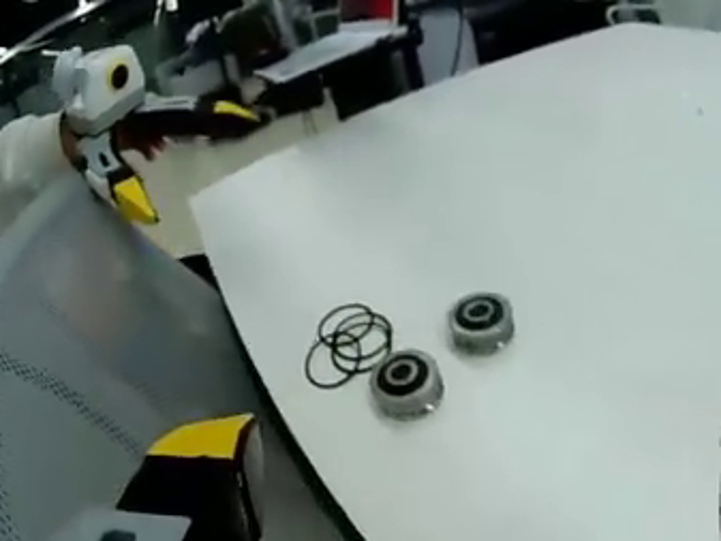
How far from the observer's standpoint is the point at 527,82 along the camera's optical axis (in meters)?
0.68

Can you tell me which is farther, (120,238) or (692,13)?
(692,13)

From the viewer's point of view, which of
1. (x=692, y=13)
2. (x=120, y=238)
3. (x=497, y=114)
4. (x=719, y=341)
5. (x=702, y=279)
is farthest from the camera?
(x=692, y=13)

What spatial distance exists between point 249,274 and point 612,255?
1.079 feet

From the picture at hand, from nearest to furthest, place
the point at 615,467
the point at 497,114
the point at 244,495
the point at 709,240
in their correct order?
the point at 244,495, the point at 615,467, the point at 709,240, the point at 497,114

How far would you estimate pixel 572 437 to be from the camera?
0.690ft

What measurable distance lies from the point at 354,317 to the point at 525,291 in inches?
5.06

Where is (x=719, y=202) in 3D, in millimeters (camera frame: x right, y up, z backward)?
(308, 51, -299)

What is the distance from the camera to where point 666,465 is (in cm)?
17.4

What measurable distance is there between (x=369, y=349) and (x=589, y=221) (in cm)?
21.0

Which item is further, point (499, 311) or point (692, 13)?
point (692, 13)

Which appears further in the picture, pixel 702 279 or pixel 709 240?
pixel 709 240

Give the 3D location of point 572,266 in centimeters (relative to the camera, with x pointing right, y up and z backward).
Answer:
(15.5, 0.1, -30.9)

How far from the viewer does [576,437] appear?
20.9 centimetres

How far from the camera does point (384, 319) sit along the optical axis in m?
0.33

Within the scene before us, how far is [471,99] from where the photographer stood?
664 mm

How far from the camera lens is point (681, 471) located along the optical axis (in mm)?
167

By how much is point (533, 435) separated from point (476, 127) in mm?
452

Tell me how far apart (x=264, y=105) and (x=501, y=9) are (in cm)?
226.6

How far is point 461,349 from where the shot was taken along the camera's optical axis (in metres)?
0.29

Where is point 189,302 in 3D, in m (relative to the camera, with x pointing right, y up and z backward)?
(-0.160, -0.033, -0.399)

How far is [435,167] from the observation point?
0.50 metres

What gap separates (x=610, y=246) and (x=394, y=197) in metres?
0.23
